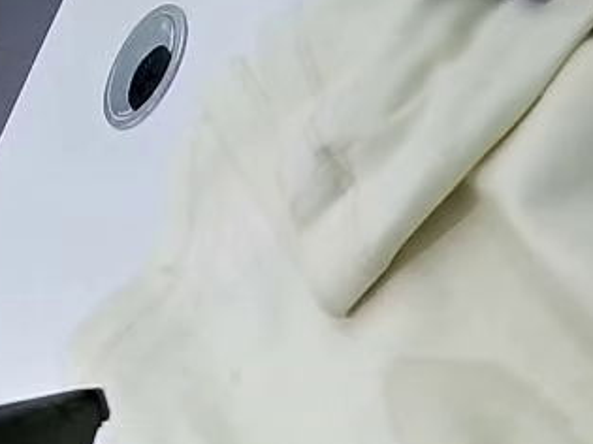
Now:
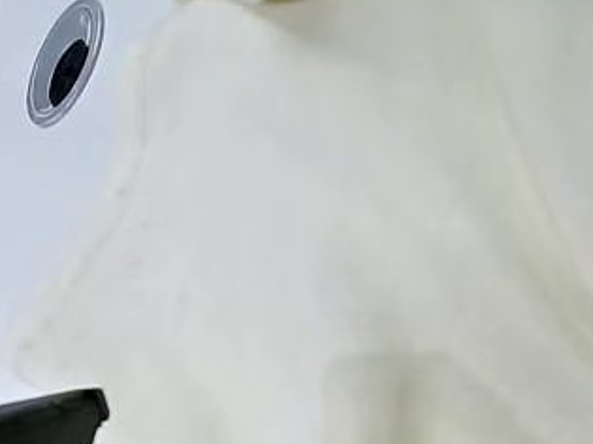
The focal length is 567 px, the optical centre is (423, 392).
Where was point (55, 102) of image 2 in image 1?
[135, 105]
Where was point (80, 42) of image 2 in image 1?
[161, 48]
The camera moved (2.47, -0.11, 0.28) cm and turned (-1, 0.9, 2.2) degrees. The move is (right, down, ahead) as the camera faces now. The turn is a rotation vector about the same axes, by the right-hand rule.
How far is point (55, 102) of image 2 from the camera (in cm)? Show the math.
Match in image 1: (135, 105)
Lens distortion: small
Corrected for the turn = (135, 105) rotated by (1, -0.9, -2.2) degrees = (110, 102)
Shift in x = 110 − 55 = 55 px
Pixels from centre = 110 − 423 = -313 px
Depth = (focal length × move right − pixels from centre × move ahead) / shift = (567 × 2.47 − (-313) × 0.28) / 55 = (1400.49 − (-87.64)) / 55 = 1488.13 / 55 = 27.1 cm
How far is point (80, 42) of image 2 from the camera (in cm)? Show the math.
Match in image 1: (161, 48)
Lens distortion: small
Corrected for the turn = (161, 48) rotated by (1, -0.9, -2.2) degrees = (134, 42)
Shift in x = 134 − 80 = 54 px
Pixels from centre = 134 − 423 = -289 px
Depth = (focal length × move right − pixels from centre × move ahead) / shift = (567 × 2.47 − (-289) × 0.28) / 54 = (1400.49 − (-80.92)) / 54 = 1481.41 / 54 = 27.4 cm
